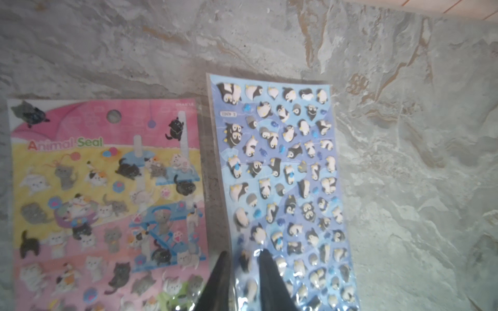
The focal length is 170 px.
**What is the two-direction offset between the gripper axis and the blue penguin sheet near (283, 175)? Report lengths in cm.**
It needs 2.7 centimetres to the right and 2.4 centimetres up.

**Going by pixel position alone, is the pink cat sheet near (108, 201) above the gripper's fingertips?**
Yes.

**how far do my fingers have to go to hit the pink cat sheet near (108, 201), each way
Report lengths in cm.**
7.7 centimetres to the left, 2.3 centimetres up and 1.6 centimetres forward.

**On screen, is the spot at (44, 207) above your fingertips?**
Yes.

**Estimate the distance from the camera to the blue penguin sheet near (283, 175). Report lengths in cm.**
The camera is 12.1 centimetres from the blue penguin sheet near (283, 175).

